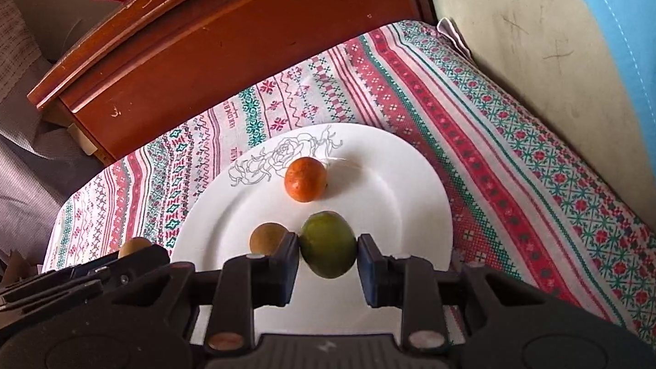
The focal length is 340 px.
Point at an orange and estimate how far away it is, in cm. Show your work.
Location: (306, 178)
Edge pixels: (305, 157), (305, 202)
Span in pixels = 202 - 157 = 45 px
Actual span ~ 3.1 cm
Distance = focal length * actual span / span in pixels = 340 * 3.1 / 45 = 23.4 cm
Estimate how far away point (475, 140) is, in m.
0.216
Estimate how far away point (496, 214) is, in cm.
17.7
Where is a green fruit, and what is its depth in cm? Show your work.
Location: (329, 248)
Edge pixels: (309, 217), (347, 271)
Span in pixels = sqrt((347 - 309)**2 + (271 - 217)**2) = 66 px
Actual span ~ 2.8 cm
Distance = focal length * actual span / span in pixels = 340 * 2.8 / 66 = 14.4 cm
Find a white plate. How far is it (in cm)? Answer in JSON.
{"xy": [385, 189], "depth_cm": 22.3}
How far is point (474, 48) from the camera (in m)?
0.290
